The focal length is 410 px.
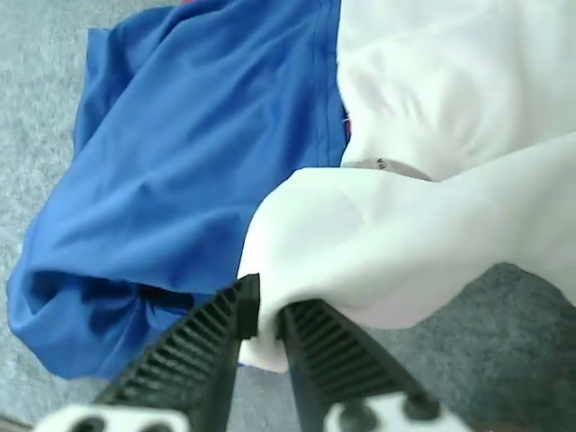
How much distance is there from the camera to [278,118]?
9.49 inches

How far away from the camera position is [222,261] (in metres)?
0.244

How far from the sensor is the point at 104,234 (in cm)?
23.6

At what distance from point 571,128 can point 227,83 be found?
0.637ft

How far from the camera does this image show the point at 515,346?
22.2 centimetres

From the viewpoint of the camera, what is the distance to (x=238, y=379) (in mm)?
270

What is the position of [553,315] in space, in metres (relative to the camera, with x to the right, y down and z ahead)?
(0.143, 0.053, 0.218)

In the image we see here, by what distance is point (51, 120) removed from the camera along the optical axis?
321 mm

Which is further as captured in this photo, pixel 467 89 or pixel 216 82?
pixel 216 82

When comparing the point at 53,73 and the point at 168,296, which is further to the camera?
the point at 53,73

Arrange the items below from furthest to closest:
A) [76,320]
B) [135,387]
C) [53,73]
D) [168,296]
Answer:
[53,73] → [168,296] → [76,320] → [135,387]

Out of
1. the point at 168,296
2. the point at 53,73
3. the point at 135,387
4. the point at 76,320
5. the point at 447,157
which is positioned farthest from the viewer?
the point at 53,73

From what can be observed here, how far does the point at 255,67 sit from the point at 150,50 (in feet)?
0.219

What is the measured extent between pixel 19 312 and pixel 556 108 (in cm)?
33.0

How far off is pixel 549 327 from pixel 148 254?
0.224 meters

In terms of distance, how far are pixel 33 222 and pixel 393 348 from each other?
235mm

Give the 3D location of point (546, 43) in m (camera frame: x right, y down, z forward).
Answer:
(0.143, -0.095, 0.222)

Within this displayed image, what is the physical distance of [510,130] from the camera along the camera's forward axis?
208mm

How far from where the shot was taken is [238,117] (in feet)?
0.814

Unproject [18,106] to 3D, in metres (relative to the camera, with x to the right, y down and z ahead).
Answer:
(-0.218, -0.090, 0.331)

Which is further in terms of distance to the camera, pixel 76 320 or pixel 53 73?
pixel 53 73

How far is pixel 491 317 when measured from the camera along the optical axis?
0.741 feet

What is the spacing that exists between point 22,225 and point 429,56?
0.321m
